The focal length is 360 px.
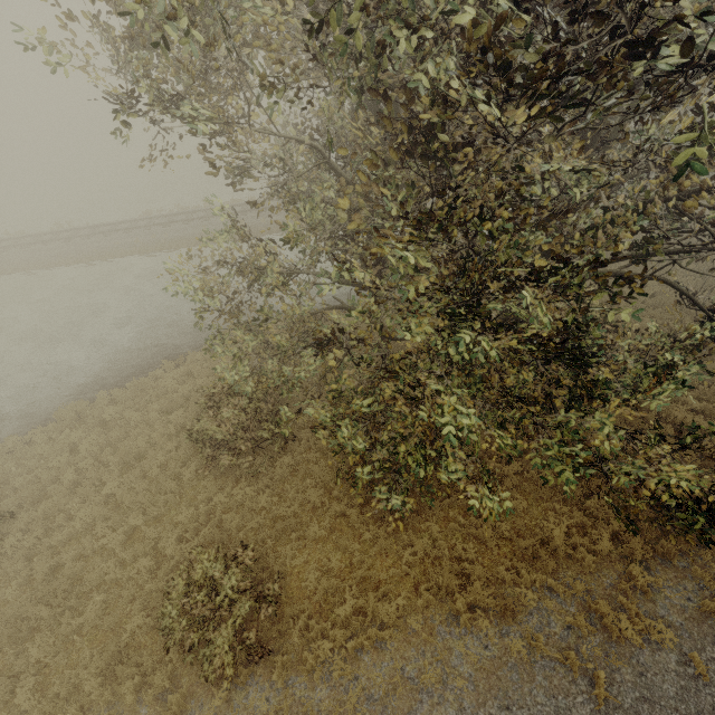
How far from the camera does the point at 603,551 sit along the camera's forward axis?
9.23m

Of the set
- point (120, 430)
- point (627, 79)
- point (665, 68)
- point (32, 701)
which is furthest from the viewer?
point (120, 430)

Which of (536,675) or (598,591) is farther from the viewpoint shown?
(598,591)

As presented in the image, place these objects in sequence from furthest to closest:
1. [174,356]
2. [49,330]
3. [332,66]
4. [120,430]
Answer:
[49,330] → [174,356] → [120,430] → [332,66]

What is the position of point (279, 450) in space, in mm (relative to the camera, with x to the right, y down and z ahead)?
(-2688, 3229, 12375)

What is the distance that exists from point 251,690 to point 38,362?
17.9 m

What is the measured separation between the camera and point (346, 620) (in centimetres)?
880

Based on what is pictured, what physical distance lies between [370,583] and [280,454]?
197 inches

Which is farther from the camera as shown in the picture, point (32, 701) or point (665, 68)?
point (32, 701)

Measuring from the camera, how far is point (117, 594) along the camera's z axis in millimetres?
9656

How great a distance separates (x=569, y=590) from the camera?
347 inches

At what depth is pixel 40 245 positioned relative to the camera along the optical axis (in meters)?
25.8

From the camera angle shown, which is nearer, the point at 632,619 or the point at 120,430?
the point at 632,619

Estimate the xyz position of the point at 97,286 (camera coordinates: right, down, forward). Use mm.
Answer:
(-16427, -4487, 22609)

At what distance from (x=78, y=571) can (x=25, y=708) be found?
9.09 ft

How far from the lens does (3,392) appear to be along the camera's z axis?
53.0 feet

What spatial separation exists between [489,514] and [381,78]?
23.3 ft

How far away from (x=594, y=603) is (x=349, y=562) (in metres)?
6.02

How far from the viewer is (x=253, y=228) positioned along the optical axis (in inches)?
1018

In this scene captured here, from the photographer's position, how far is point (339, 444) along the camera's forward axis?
9.08m

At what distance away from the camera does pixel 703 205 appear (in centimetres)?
646
